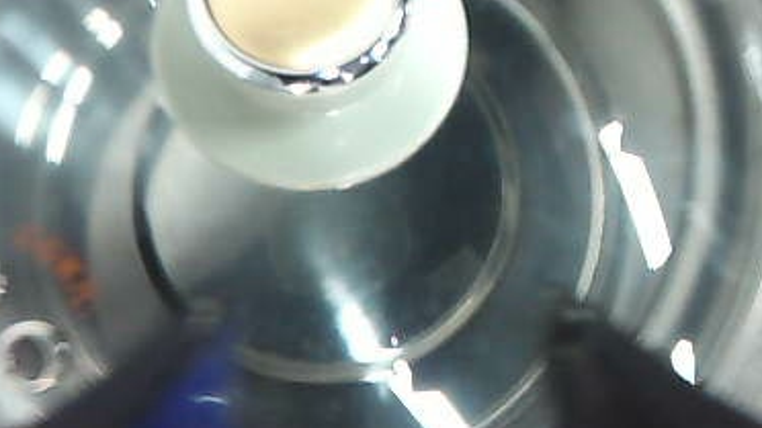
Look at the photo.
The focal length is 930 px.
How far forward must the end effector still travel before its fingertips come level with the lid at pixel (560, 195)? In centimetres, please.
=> Close to 15.1 cm.
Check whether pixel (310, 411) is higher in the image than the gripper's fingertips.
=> No.
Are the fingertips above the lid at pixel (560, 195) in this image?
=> No.
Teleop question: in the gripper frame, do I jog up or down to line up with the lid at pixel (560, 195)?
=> The gripper should go down.
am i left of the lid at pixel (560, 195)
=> yes
